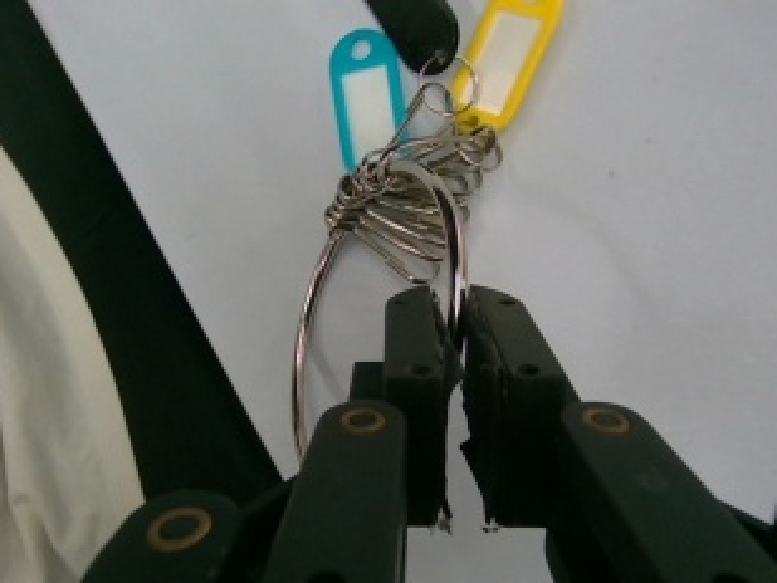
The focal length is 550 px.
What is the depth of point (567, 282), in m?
0.165
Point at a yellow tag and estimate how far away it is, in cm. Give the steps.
Pixel: (511, 49)
Edge pixels: (474, 39), (538, 69)
Apparent span = √((538 − 474)² + (69 − 39)²) = 71 px
Real span ≈ 2.1 cm
Distance = focal length × real span ÷ apparent span = 550 × 2.1 ÷ 71 = 16.3 cm
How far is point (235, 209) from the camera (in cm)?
18.5
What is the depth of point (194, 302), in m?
0.192
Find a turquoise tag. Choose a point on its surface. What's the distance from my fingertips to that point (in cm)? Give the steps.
Where the fingertips would meet: at (447, 332), depth ≈ 11.2 cm
Turquoise tag: at (368, 79), depth ≈ 17.0 cm
Ahead = object depth − fingertip depth = 17.0 − 11.2 = 5.8 cm
Right of the fingertips ≈ -2.0 cm
Down from the fingertips ≈ -7.6 cm
Distance = √(ahead² + right² + down²) = √(5.8² + (-2.0)² + (-7.6)²) = 9.8 cm
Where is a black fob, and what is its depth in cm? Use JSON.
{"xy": [416, 26], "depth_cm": 16.0}
